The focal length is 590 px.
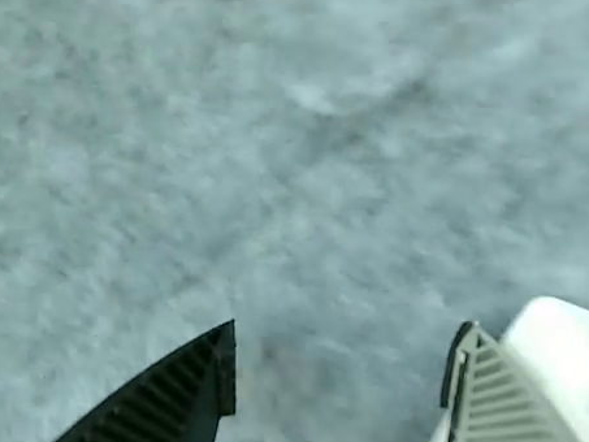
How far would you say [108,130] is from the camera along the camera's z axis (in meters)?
0.124

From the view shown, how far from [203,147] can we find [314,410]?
0.068m

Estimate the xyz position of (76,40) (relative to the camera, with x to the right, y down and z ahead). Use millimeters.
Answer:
(-44, -36, 118)

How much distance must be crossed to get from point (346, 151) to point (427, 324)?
0.143ft

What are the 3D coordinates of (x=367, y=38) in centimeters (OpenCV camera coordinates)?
(1.4, -3.6, 11.8)

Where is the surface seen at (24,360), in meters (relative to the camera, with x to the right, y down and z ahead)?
(-0.066, 0.034, 0.140)

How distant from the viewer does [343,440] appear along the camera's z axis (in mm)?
144

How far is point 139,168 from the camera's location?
0.126 meters

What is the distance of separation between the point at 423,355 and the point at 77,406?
0.280 ft

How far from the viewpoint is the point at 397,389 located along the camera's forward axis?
140 mm

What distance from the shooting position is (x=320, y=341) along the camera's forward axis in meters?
0.137

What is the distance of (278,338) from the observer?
13.7 centimetres

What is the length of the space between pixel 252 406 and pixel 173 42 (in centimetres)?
8.5

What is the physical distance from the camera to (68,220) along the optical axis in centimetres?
13.0

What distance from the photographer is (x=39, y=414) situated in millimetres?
143

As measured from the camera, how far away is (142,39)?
118mm

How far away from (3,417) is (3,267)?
0.136ft

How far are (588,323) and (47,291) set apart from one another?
11.8 centimetres
